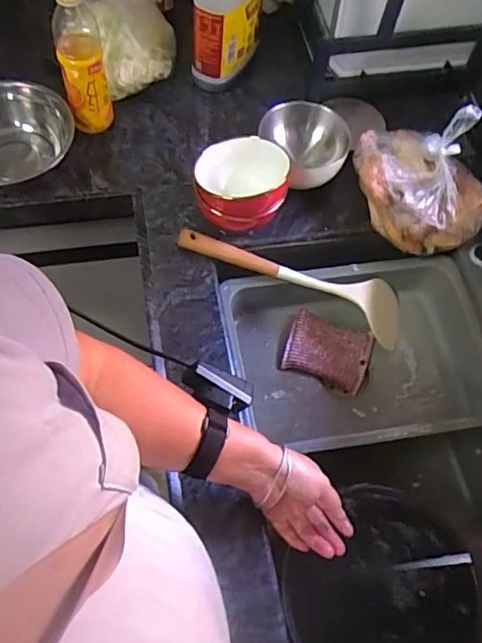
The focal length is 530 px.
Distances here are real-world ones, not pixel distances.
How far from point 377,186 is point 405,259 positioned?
126 millimetres

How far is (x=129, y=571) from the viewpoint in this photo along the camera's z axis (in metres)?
0.319

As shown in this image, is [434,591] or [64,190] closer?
[434,591]

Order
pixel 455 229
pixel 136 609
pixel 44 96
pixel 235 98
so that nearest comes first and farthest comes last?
pixel 136 609
pixel 455 229
pixel 44 96
pixel 235 98

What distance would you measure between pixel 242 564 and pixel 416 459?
417 millimetres

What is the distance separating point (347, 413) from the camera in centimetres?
75.7

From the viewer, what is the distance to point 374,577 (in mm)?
619

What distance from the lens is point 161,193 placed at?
0.790 meters

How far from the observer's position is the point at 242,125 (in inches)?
33.50

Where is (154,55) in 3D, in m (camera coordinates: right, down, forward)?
(-0.148, -0.456, 0.911)

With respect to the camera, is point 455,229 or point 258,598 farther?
point 455,229

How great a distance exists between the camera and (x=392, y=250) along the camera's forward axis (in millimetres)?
787

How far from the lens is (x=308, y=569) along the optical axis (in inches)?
24.67

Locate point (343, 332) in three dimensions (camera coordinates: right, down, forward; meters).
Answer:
(0.152, 0.016, 0.802)

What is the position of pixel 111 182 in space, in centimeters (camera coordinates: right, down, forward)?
(-19.5, -20.8, 79.6)

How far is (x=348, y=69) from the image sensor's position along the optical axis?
88.5cm

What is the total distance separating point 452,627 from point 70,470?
53.5cm

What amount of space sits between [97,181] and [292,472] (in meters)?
0.525

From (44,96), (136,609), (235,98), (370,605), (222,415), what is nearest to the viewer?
(136,609)

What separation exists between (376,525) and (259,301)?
0.346 metres

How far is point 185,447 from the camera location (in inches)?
19.09

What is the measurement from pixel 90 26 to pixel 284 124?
12.38 inches

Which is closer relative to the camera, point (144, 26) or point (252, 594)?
point (252, 594)
